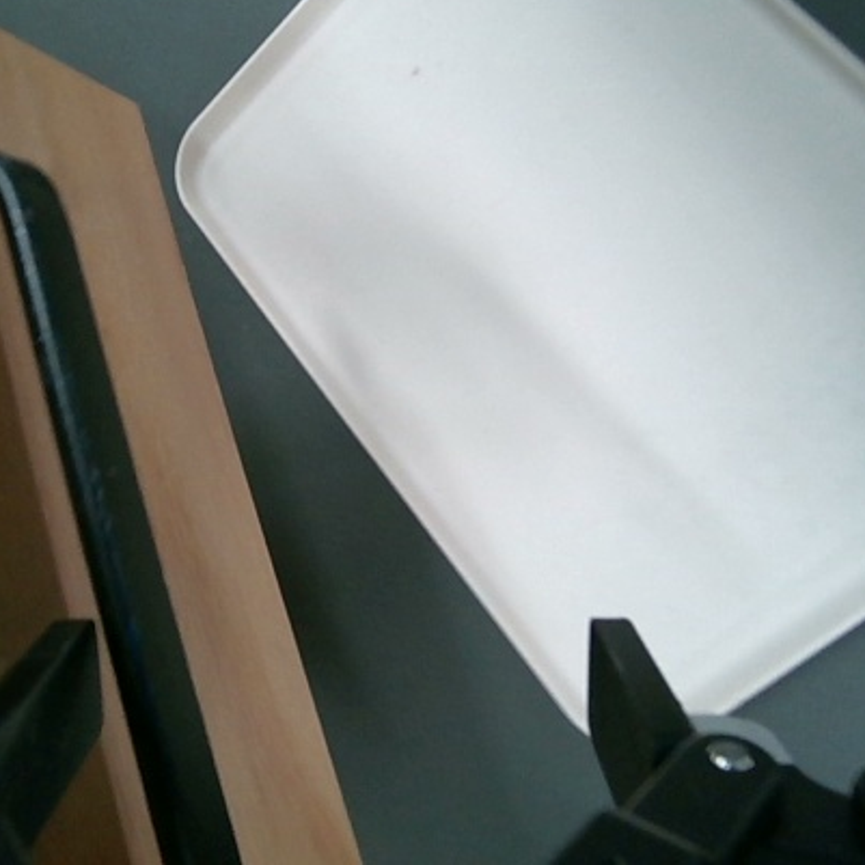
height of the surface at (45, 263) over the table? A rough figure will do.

257mm.

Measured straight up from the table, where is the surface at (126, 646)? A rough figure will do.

264mm.

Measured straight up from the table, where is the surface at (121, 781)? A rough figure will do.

255mm.

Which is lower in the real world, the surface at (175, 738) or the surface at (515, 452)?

The surface at (515, 452).

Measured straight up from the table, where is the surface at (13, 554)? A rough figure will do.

257mm.

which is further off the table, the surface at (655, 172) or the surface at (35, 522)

The surface at (35, 522).

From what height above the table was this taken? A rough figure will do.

385mm.

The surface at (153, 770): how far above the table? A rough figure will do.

266mm.

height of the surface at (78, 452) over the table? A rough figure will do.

262mm.

